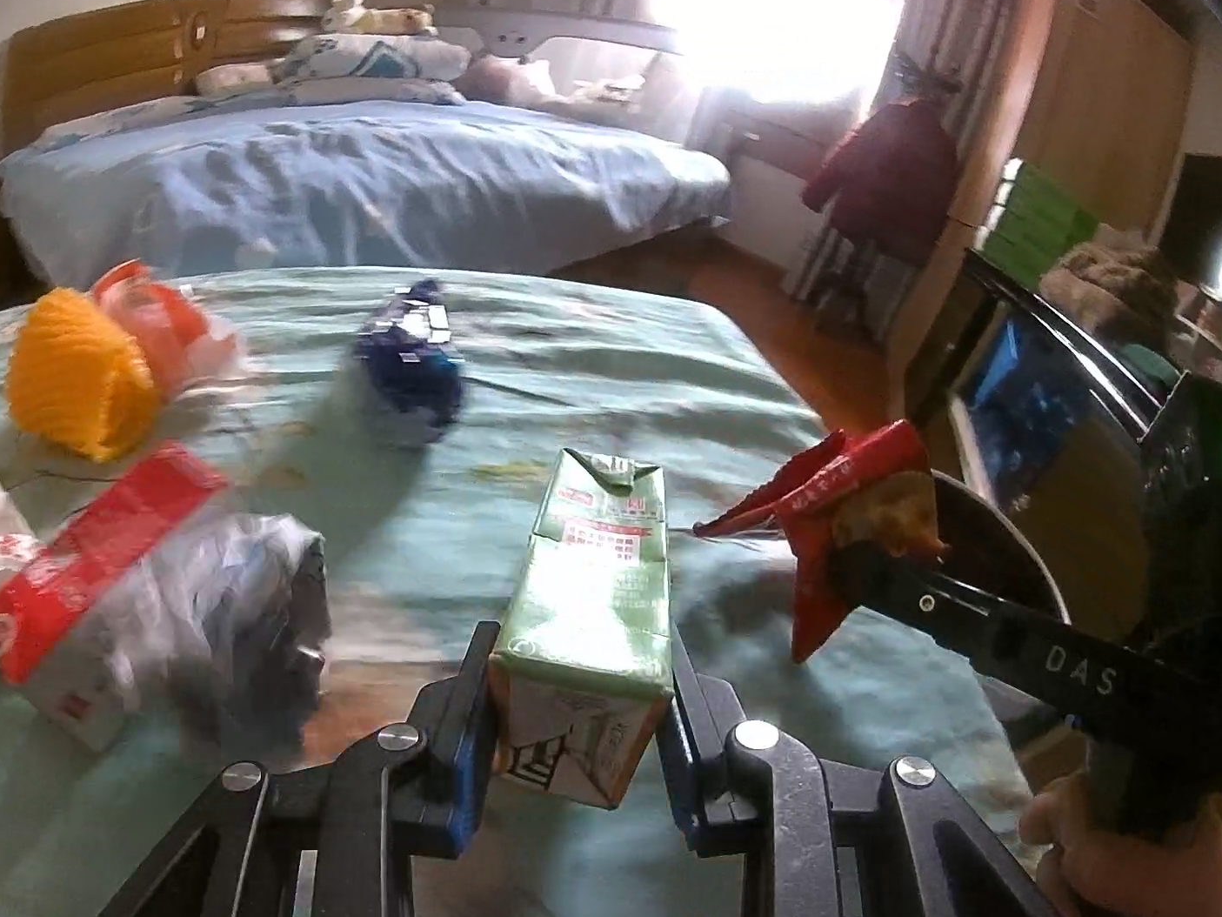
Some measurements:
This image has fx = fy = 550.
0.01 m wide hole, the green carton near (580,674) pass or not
no
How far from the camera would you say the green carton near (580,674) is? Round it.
0.08 m
